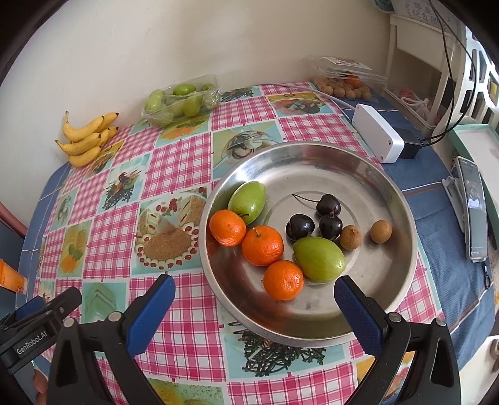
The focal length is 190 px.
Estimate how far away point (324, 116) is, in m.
0.31
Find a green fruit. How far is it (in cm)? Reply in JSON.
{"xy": [321, 260], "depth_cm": 15.9}
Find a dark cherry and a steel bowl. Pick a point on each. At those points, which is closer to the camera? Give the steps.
Dark cherry: pixel (300, 226), depth ~ 18.7 cm
Steel bowl: pixel (307, 169), depth ~ 24.6 cm
Comparison: 18.7 < 24.6
Closer to the camera: dark cherry
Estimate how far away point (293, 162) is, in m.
0.25
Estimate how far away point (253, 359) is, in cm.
15.0
